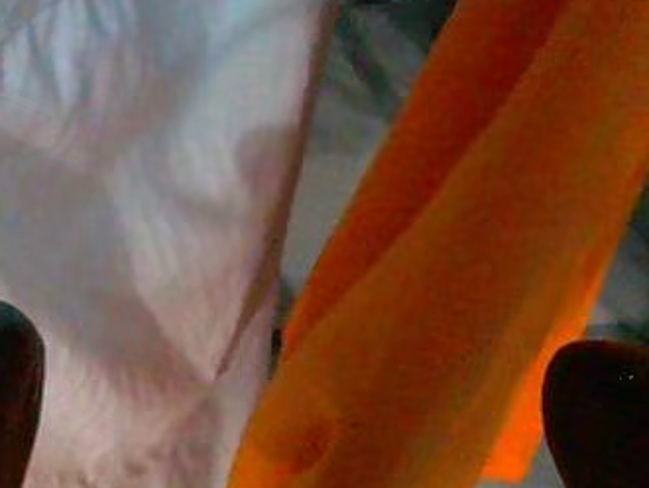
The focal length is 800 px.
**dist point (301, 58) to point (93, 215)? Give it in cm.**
9.1 centimetres

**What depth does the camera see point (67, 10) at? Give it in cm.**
17.6 centimetres

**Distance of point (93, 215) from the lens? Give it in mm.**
207 millimetres

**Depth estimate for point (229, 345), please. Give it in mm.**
298 millimetres

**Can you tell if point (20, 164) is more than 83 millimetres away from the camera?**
Yes

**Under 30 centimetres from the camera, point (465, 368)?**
Yes

